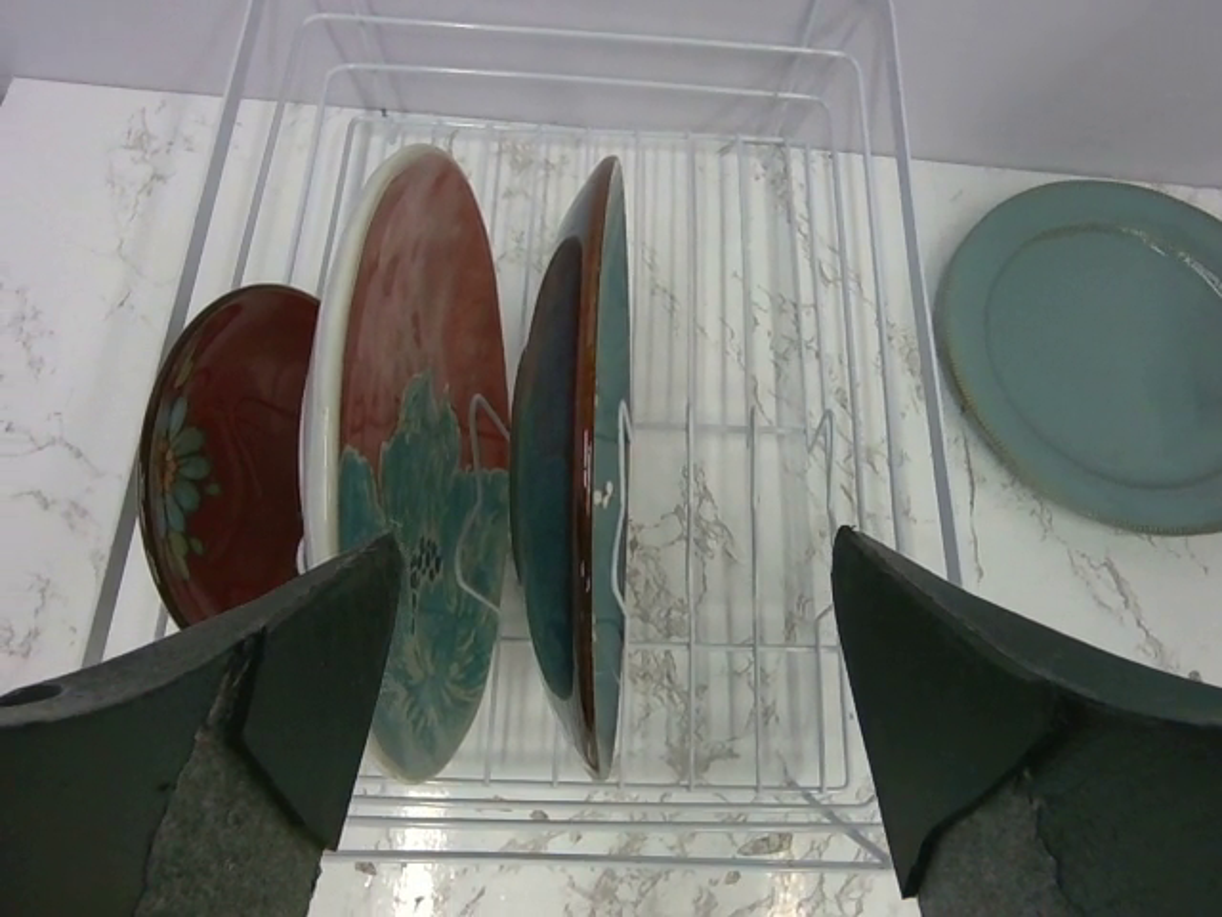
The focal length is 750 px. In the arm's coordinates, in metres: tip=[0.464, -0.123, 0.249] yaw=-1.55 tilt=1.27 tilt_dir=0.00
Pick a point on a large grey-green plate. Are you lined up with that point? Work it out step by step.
Large grey-green plate: pixel (1108, 352)
Spot straight below the gripper: (607, 586)
Error right in the image ≈ 0.298 m
Error up in the image ≈ 0.179 m
Image right, in the arm's axes = (cos(yaw), sin(yaw)) = (cos(-1.55), sin(-1.55)) = (0.021, -1.000)
Image up, in the arm's axes = (-sin(yaw), cos(yaw)) = (1.000, 0.021)
Move = error right × image right + error up × image up = 0.298 × (0.021, -1.000) + 0.179 × (1.000, 0.021) = (0.185, -0.294) m
New position = tip + move = (0.464, -0.123) + (0.185, -0.294) = (0.649, -0.417) m
Length of the move = √(0.185² + (-0.294)²) = 0.347 m
Lined up (within 0.02 m)? 0.347 ≥ 0.02, so no
